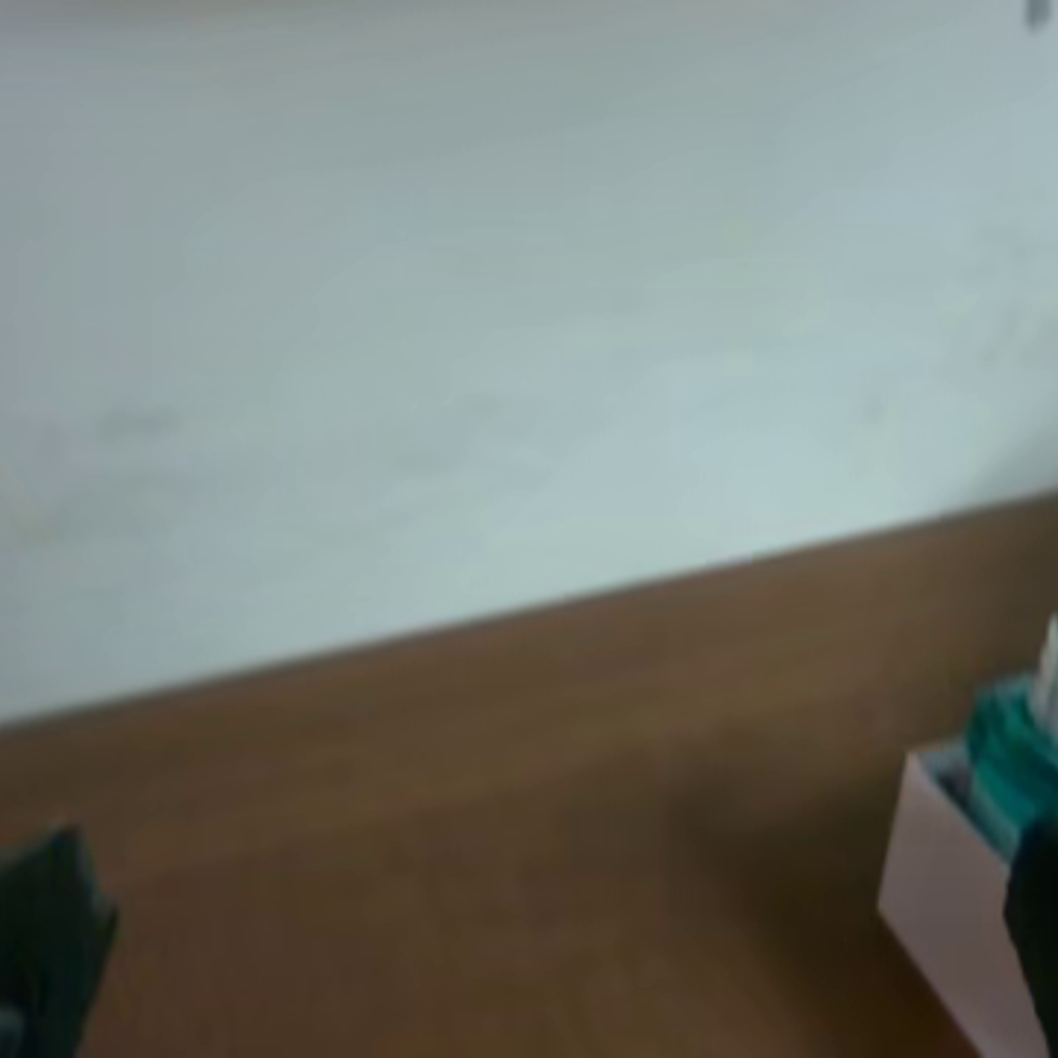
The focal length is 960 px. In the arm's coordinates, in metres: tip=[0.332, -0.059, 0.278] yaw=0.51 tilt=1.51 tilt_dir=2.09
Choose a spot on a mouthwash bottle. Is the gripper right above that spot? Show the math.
Mouthwash bottle: at (1056, 750)
Spot straight below the gripper: below the picture
Offset right in the picture ≈ 0.153 m
Offset up in the picture ≈ 0.172 m
Picture right, in the arm's axes = (cos(yaw), sin(yaw)) = (cos(0.51), sin(0.51)) = (0.873, 0.488)
Picture up, in the arm's axes = (-sin(yaw), cos(yaw)) = (-0.488, 0.873)
Move = offset right * picture right + offset up * picture up = 0.153 * (0.873, 0.488) + 0.172 * (-0.488, 0.873) = (0.050, 0.225) m
Goal = tip + move = (0.332, -0.059) + (0.050, 0.225) = (0.382, 0.166) m
Length of the move = sqrt(0.050^2 + 0.225^2) = 0.230 m
Lined up (within 0.02 m)? 0.230 >= 0.02, so no
